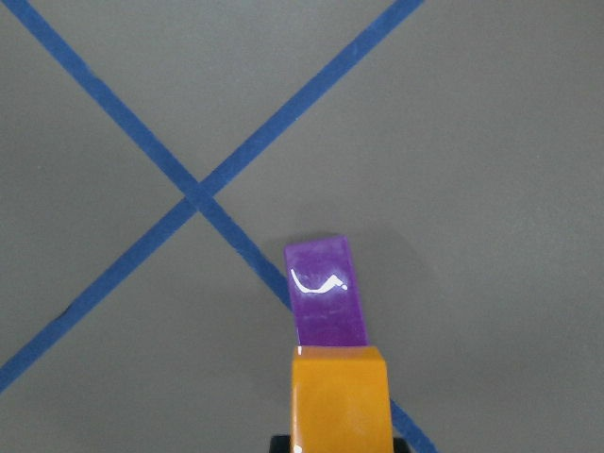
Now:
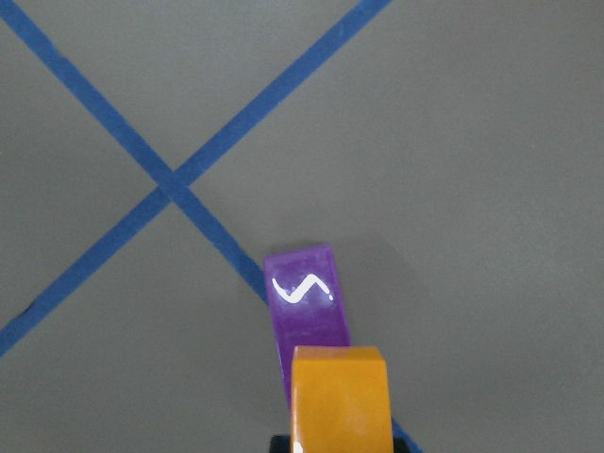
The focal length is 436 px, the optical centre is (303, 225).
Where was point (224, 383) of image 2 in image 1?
[247, 380]
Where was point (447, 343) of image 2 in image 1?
[457, 343]
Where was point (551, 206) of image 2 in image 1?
[555, 212]
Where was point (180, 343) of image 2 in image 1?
[206, 342]
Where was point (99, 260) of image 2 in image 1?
[131, 266]
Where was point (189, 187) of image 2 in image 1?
[213, 197]
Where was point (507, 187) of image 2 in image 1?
[513, 195]
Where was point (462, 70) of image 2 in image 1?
[470, 85]
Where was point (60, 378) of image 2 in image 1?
[95, 376]
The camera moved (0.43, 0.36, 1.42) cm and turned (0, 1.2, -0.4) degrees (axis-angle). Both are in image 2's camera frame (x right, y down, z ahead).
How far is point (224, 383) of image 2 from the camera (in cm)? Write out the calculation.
In image 1: (247, 380)
Lens distortion: small
Corrected for the turn = (247, 380) rotated by (0, -1.2, 0.4) degrees = (237, 380)
Parallax in x = 237 - 224 = 13 px
Pixels from centre = 237 - 303 = -66 px
Depth = (focal length * move right - pixels from centre * move ahead) / parallax = (436 * 0.43 - (-66) * 1.42) / 13 = (187.48 - (-93.72)) / 13 = 281.2 / 13 = 21.6 cm
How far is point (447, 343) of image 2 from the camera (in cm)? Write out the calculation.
In image 1: (457, 343)
Lens distortion: small
Corrected for the turn = (457, 343) rotated by (0, -1.2, 0.4) degrees = (446, 343)
Parallax in x = 446 - 447 = -1 px, too small to triangulate
Depth ≈ 21.1 cm
